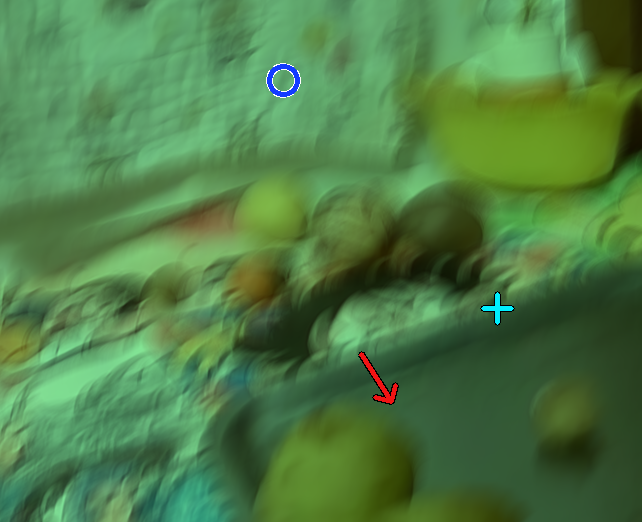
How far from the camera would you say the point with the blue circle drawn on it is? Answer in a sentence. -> The point with the blue circle drawn on it sits about 0.563 m away.
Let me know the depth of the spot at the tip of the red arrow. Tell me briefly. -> 0.317 m from the camera.
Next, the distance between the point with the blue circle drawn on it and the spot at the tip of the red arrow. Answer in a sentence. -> My estimate is 0.339 m.
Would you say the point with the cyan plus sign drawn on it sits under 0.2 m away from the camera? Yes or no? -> no
